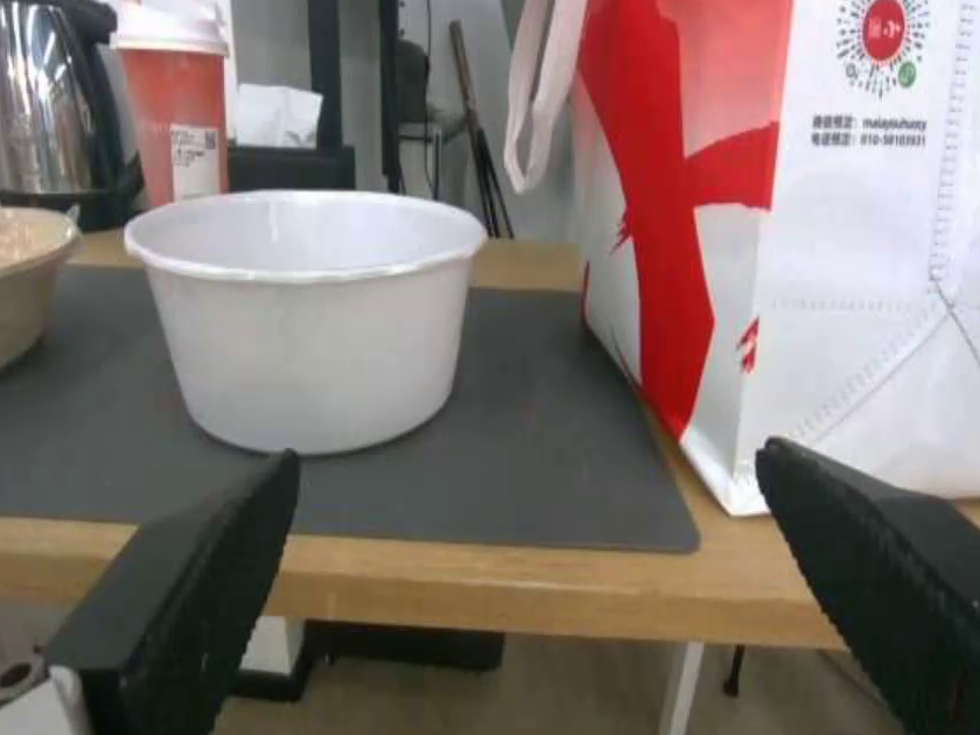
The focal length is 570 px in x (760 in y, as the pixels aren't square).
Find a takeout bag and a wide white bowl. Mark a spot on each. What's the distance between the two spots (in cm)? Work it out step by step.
Takeout bag: pixel (830, 216), depth ~ 28.6 cm
Wide white bowl: pixel (310, 314), depth ~ 30.2 cm
Offset in the image plane ~ 27.1 cm
Depth offset = 30.2 - 28.6 = 1.6 cm
Straight-line distance = sqrt(offset in the image plane**2 + depth offset**2) = sqrt(27.1**2 + 1.6**2) = 27.1 cm
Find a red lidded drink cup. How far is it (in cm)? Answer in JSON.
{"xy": [172, 103], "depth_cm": 45.8}
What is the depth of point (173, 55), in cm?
44.5
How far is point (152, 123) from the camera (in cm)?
46.3
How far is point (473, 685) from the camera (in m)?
1.262
